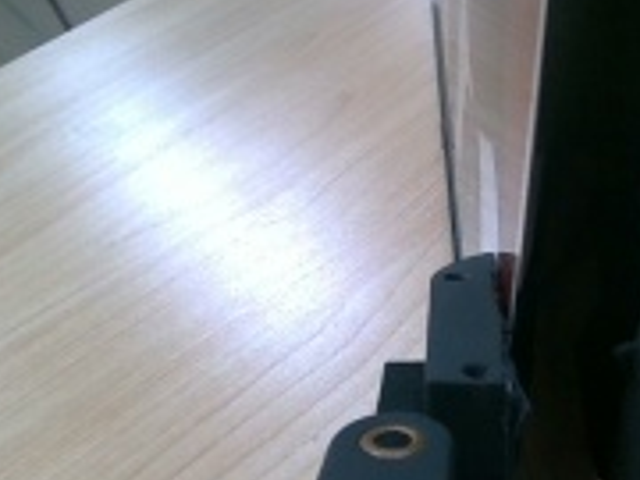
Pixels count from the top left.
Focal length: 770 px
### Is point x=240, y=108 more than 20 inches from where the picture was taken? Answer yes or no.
No

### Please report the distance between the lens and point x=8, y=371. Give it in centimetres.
23.0

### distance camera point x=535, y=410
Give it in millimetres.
85

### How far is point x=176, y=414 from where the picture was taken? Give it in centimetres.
18.9

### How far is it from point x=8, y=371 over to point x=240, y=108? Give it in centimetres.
13.2

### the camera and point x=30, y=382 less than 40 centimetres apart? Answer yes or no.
Yes

